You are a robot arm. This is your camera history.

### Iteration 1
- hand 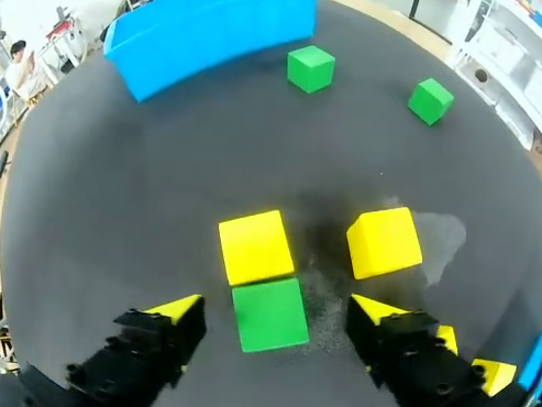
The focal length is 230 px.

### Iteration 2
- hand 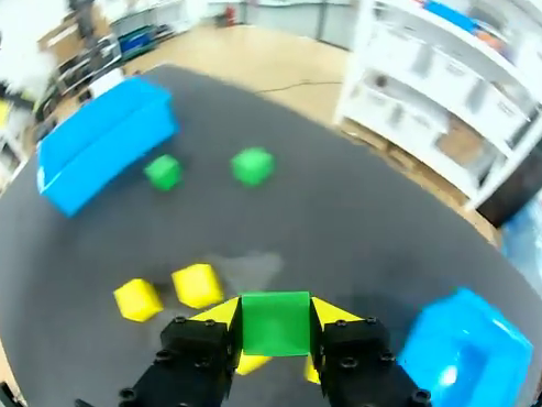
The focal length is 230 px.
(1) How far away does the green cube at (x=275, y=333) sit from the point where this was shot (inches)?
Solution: 4.2 inches
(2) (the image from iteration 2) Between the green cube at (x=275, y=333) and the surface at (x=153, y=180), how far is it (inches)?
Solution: 9.7 inches
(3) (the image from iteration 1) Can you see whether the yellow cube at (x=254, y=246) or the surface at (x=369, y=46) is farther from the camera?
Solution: The surface at (x=369, y=46)
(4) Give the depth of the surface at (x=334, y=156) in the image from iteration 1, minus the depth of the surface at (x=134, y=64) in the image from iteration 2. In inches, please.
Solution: -91.8 inches
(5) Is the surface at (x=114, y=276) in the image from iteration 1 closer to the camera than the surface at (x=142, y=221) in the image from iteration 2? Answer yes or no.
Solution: Yes
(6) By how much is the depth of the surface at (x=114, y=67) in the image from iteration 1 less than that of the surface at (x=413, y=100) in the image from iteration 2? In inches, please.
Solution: 34.6 inches
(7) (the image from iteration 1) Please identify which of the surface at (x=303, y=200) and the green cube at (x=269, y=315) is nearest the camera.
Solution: The green cube at (x=269, y=315)
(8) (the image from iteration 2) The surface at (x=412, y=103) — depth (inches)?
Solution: 43.6 inches
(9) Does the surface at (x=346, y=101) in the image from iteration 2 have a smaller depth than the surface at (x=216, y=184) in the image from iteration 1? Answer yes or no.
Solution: No
